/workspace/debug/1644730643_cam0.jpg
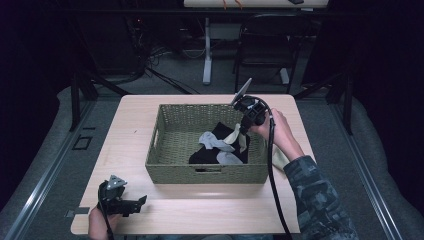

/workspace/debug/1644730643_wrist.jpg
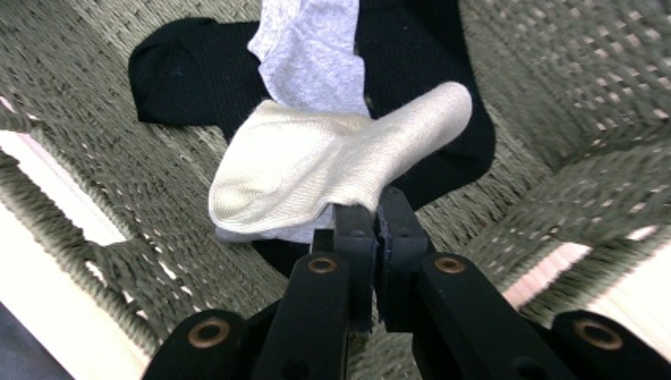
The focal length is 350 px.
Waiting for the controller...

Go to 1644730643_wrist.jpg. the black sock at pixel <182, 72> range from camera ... 24 centimetres
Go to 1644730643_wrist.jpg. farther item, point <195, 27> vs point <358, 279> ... point <195, 27>
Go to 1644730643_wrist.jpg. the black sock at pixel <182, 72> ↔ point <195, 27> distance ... 3 centimetres
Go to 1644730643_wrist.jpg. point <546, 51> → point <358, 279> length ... 21 centimetres
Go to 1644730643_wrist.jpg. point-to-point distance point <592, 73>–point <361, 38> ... 14 centimetres
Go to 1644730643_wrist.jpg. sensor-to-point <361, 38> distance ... 23 centimetres
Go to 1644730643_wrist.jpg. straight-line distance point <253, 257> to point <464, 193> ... 16 centimetres
